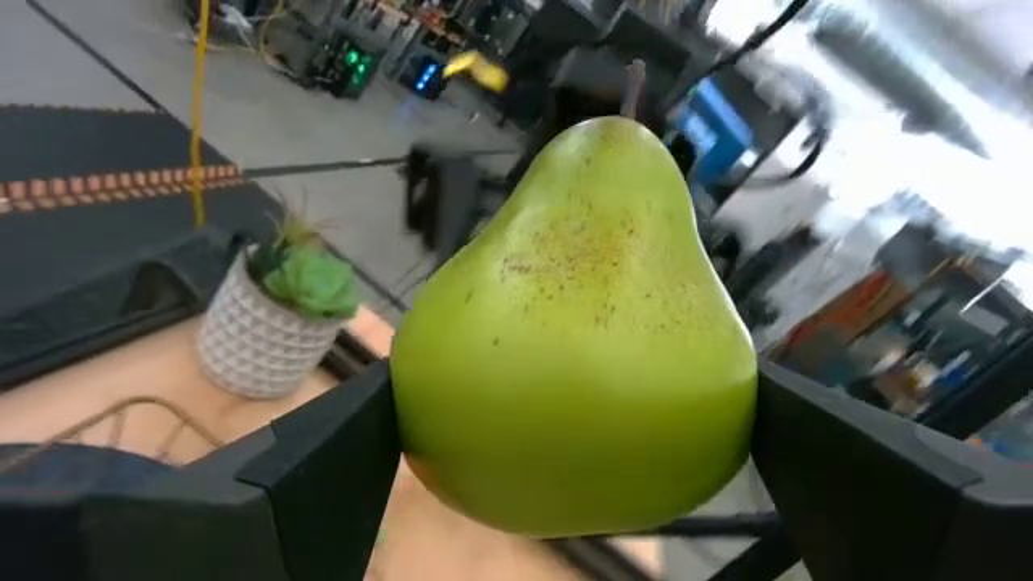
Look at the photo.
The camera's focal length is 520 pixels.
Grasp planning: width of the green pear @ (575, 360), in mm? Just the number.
62
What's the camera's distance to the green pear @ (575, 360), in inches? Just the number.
3.3
